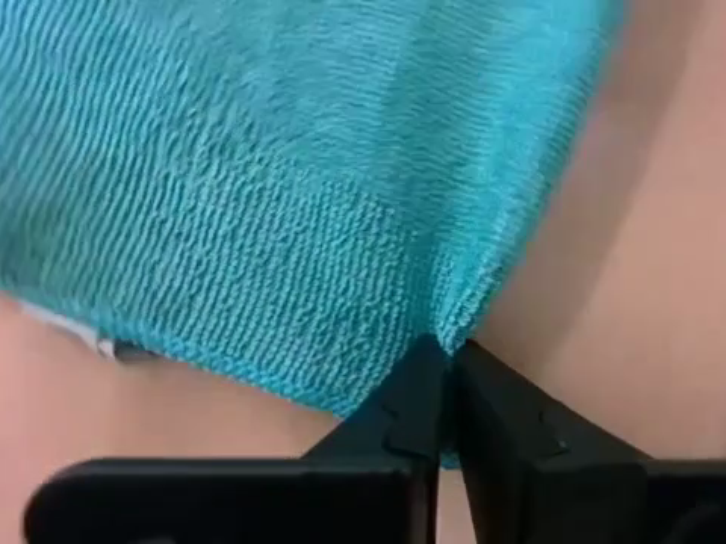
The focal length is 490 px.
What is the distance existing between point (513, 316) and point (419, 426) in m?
0.047

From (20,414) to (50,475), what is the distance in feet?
0.048

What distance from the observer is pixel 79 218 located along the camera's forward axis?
0.108 metres

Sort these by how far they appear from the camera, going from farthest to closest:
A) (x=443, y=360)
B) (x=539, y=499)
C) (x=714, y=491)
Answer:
(x=443, y=360) → (x=539, y=499) → (x=714, y=491)

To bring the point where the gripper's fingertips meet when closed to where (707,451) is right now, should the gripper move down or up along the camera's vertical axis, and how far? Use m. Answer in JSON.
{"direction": "down", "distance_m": 0.019}

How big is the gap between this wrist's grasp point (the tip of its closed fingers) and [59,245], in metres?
0.088

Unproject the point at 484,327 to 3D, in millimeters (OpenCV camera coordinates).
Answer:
(26, 12, 103)

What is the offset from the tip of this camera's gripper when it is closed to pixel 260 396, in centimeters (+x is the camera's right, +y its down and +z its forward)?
(-4.2, 0.7, 0.0)

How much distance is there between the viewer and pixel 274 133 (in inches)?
4.11

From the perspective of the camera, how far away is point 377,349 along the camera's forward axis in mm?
103

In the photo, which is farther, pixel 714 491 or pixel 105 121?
pixel 105 121

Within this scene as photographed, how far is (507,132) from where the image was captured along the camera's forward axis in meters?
0.100

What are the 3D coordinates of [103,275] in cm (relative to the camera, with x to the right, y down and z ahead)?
(-5.4, 0.1, 10.8)

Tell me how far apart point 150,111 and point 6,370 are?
64 mm

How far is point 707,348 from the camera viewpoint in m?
0.099

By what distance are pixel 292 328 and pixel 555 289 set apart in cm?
5.7

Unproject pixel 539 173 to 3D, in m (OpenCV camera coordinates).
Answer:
(0.036, -0.020, 0.097)

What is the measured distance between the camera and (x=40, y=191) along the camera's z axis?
10.8 cm

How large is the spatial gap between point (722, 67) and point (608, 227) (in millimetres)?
42

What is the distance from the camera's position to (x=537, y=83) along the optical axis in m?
0.098

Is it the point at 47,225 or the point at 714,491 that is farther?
the point at 47,225

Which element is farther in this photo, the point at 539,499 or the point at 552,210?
the point at 552,210

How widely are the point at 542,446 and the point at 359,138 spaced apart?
0.232 ft

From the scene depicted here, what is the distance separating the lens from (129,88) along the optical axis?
0.106 meters

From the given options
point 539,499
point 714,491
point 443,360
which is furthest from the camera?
point 443,360

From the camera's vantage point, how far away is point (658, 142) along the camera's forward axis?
99 mm

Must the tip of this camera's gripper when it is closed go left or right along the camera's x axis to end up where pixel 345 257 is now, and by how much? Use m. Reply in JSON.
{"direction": "left", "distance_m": 0.024}
